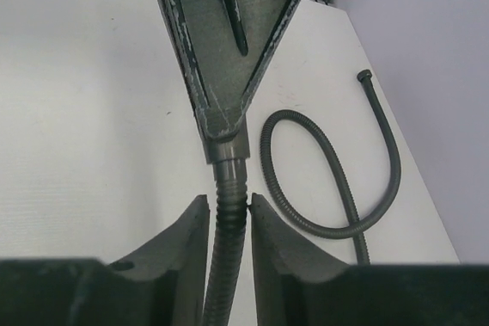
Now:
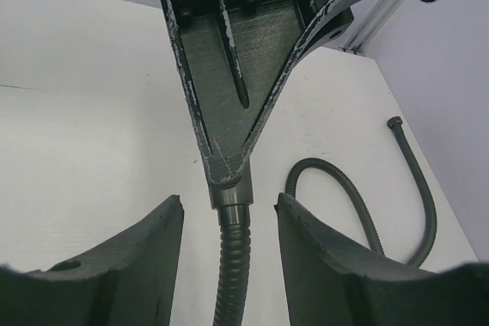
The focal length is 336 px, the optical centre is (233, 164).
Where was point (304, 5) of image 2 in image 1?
moved
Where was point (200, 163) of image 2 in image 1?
[174, 115]
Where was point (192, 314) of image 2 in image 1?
hidden
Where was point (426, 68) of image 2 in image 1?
[397, 21]
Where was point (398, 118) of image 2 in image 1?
[368, 71]
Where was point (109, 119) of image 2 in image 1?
[72, 67]
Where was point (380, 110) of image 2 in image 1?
[350, 63]
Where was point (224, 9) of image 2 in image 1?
out of view
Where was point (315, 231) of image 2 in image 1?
on the gripper
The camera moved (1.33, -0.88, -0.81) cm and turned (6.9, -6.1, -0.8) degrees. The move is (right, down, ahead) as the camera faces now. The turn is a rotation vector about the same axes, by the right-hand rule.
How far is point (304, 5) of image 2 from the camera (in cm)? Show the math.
Match in image 1: it moved, so can't triangulate
Estimated depth ≈ 14.4 cm
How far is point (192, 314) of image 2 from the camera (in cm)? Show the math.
Match in image 1: hidden, so can't triangulate
Estimated depth ≈ 31.7 cm
